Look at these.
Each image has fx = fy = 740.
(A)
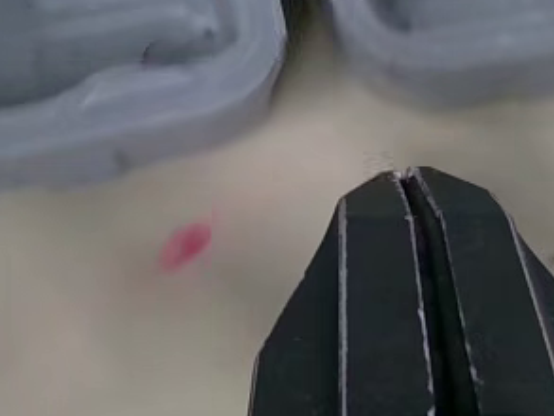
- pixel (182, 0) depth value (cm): 12.8
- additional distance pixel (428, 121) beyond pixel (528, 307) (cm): 6.0
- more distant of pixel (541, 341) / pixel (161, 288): pixel (161, 288)
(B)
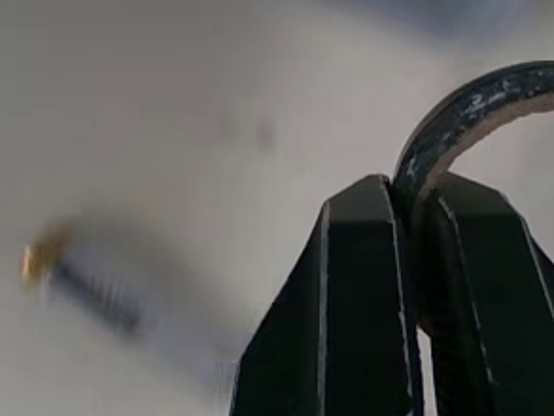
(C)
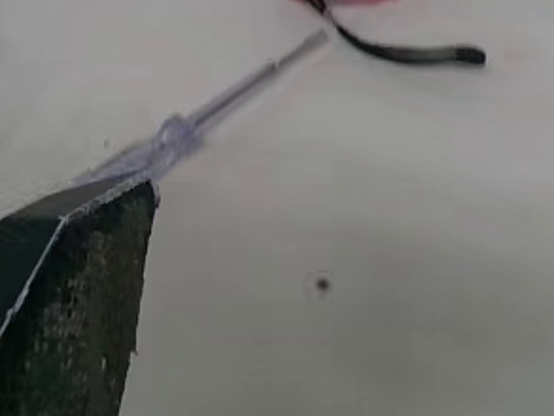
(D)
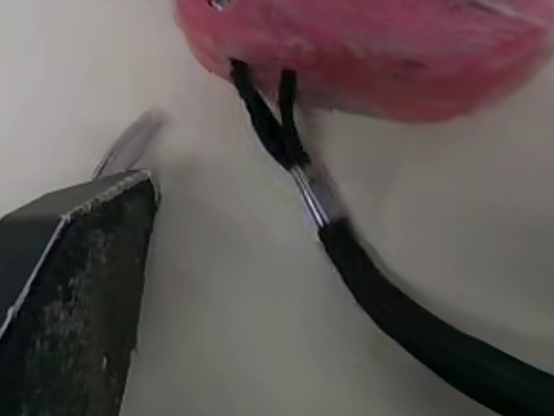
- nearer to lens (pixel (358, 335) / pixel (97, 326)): pixel (97, 326)
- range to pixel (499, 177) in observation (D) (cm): 10.8
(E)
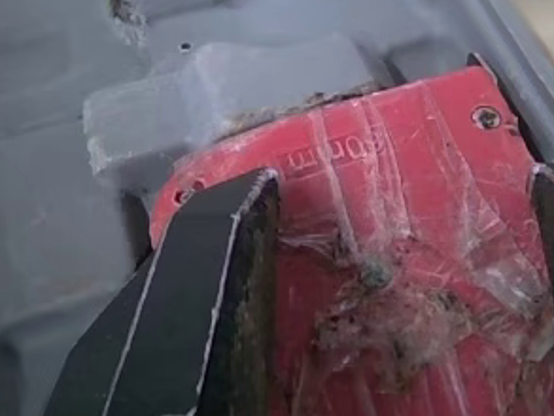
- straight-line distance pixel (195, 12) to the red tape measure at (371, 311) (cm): 7.3
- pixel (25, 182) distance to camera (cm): 12.6
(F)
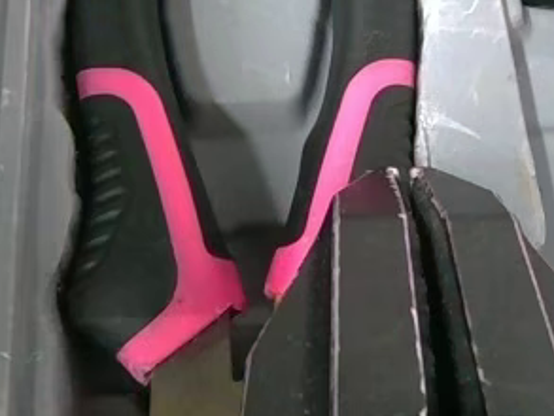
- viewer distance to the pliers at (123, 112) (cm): 10.7
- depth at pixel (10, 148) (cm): 10.4
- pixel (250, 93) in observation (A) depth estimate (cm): 11.5
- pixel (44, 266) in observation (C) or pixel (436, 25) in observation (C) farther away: pixel (436, 25) in observation (C)
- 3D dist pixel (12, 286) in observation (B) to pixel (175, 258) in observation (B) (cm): 3.8
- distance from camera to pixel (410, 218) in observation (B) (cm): 8.5
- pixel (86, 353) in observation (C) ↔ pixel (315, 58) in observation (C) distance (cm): 19.7
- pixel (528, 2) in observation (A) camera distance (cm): 13.4
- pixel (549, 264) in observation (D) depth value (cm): 10.3
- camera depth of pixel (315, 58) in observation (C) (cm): 25.9
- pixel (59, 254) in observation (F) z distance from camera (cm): 10.2
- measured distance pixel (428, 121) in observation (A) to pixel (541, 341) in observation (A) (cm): 6.8
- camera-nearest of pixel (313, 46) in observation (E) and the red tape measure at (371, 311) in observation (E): red tape measure at (371, 311) in observation (E)
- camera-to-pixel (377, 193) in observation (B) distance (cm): 8.5
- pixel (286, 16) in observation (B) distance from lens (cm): 14.6
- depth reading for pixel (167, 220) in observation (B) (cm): 17.1
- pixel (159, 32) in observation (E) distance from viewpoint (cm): 14.0
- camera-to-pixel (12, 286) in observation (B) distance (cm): 17.7
